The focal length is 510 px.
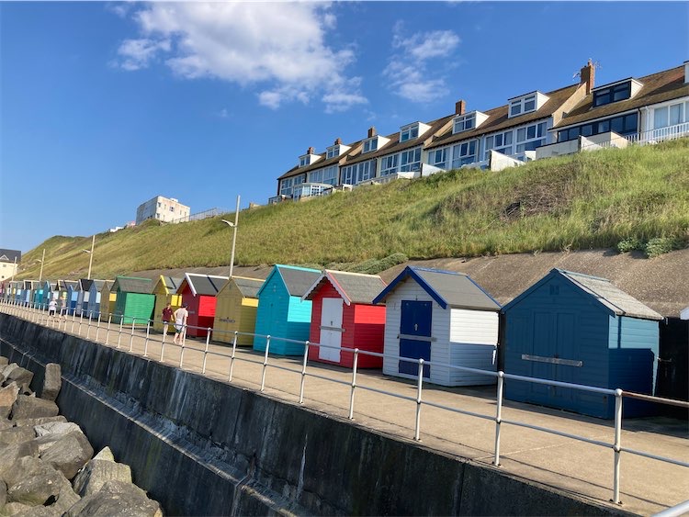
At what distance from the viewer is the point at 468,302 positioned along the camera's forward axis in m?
12.8

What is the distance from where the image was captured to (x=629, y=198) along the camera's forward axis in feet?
71.6

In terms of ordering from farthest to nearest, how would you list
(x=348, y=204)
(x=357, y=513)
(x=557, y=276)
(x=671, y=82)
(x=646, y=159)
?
(x=348, y=204) → (x=671, y=82) → (x=646, y=159) → (x=557, y=276) → (x=357, y=513)

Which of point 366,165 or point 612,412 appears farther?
point 366,165

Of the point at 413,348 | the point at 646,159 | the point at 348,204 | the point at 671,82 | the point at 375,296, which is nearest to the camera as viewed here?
the point at 413,348

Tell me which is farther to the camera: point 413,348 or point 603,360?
point 413,348

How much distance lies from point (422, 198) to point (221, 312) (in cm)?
2125

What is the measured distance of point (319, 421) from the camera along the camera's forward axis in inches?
311

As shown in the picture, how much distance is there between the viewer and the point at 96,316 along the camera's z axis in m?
34.0

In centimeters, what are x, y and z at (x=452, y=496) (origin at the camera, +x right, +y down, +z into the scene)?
(122, 269, 578)

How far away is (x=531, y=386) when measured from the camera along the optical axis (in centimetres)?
1062

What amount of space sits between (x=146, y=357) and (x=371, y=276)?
24.7 ft

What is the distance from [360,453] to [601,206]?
776 inches

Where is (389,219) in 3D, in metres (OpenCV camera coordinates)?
(3.21, -2.73, 36.09)

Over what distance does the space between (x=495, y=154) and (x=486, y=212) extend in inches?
461

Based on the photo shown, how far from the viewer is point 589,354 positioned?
31.7 ft

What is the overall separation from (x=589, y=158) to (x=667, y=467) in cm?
2439

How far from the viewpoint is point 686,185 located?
21234 mm

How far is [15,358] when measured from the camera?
27234 mm

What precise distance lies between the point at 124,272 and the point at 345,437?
186 ft

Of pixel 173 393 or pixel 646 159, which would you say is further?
pixel 646 159

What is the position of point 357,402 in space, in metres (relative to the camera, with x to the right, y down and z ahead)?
(0.25, 2.69, 9.51)

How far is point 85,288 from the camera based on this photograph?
36.1 m
